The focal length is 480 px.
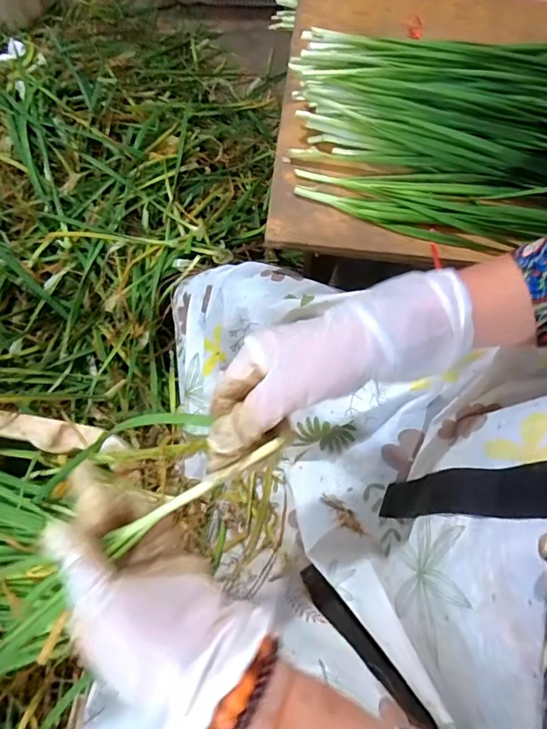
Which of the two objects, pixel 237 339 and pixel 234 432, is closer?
pixel 234 432

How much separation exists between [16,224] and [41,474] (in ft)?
1.52

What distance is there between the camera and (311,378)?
0.28 m

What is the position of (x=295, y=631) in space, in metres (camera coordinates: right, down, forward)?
(0.020, 0.209, 0.428)

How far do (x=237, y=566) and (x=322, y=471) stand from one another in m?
0.13

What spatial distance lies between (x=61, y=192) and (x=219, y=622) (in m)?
0.70

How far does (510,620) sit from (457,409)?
15.9 centimetres

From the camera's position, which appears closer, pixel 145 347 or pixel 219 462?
pixel 219 462

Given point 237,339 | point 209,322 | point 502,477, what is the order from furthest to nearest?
point 209,322 → point 237,339 → point 502,477

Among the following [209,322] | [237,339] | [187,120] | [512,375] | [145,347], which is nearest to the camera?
[512,375]

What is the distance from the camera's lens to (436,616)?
0.34 m

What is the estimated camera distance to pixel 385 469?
1.534ft

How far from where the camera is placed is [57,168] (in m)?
0.78

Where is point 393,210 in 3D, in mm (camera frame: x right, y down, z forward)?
(125, -162, 466)

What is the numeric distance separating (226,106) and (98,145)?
0.33 meters

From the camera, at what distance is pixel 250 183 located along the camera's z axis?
897 millimetres

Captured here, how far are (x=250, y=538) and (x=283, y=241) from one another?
0.32 metres

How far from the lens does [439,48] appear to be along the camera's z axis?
1.380 feet

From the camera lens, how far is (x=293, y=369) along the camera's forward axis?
11.25 inches

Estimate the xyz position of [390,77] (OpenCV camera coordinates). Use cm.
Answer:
(11.5, -28.1, 42.0)

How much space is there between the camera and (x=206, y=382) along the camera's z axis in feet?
1.95

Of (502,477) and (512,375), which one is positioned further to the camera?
(512,375)

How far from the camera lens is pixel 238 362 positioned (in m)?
0.30
